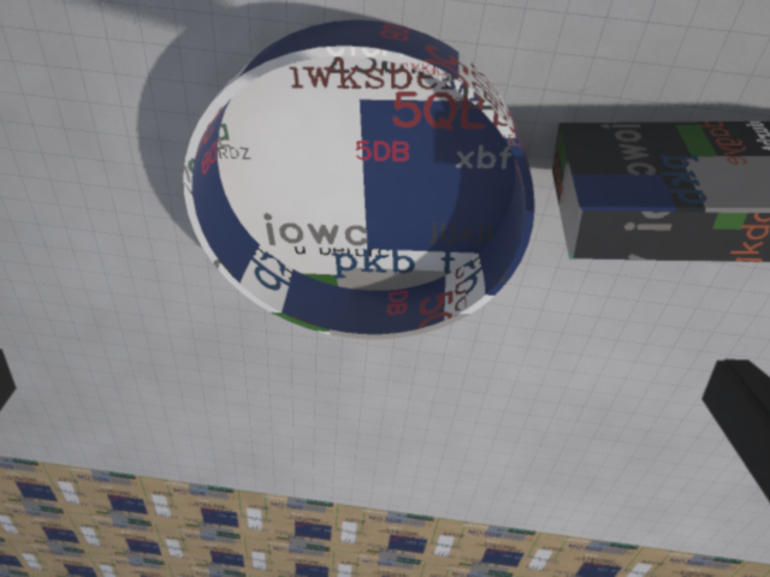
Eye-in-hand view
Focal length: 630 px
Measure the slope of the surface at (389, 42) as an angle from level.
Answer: roughly 88 degrees
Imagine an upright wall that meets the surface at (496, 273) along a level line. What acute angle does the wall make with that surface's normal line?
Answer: roughly 87 degrees
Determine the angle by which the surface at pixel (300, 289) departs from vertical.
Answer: roughly 6 degrees
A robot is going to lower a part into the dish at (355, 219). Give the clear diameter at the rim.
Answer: roughly 4.0 in
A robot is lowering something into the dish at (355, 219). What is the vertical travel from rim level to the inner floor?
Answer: roughly 0.9 in
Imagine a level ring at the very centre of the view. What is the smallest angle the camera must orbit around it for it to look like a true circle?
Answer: roughly 43 degrees
